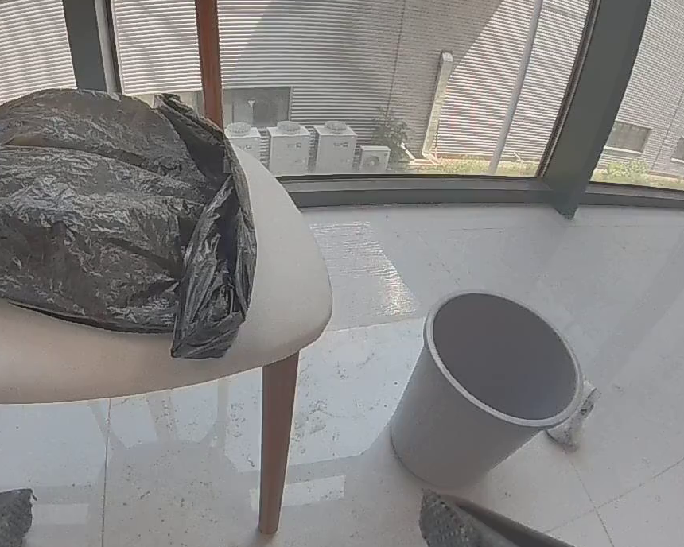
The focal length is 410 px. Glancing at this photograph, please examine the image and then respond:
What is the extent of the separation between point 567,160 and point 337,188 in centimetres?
86.5

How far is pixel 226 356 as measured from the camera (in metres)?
0.226

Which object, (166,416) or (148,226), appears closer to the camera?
(148,226)

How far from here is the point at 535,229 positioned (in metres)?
1.361

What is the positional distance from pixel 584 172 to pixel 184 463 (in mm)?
1484

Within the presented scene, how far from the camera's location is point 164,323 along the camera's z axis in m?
0.203

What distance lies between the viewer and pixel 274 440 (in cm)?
36.0

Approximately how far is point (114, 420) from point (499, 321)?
64.1cm

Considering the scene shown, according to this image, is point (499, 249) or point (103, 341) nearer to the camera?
point (103, 341)

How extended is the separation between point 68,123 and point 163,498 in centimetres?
52.6

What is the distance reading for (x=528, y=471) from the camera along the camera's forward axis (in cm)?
69.2

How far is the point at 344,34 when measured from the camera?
3.290ft

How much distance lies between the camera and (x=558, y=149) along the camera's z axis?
1.448m

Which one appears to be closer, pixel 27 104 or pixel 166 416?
pixel 27 104

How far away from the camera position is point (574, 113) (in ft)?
4.452

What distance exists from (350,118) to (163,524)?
1.069m

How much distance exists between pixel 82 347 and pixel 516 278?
111.3 centimetres

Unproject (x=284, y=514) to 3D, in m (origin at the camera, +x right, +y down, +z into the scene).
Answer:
(-0.067, 0.351, 0.547)

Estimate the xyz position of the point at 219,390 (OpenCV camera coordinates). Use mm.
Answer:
(-212, 210, 694)

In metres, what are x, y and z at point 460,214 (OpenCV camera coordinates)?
(0.375, -0.185, 1.336)

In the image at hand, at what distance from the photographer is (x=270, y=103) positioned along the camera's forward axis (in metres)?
1.045

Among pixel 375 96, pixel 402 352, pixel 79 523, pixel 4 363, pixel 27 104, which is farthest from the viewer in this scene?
pixel 375 96

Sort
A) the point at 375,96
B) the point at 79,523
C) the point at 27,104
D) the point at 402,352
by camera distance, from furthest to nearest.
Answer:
the point at 375,96, the point at 402,352, the point at 79,523, the point at 27,104
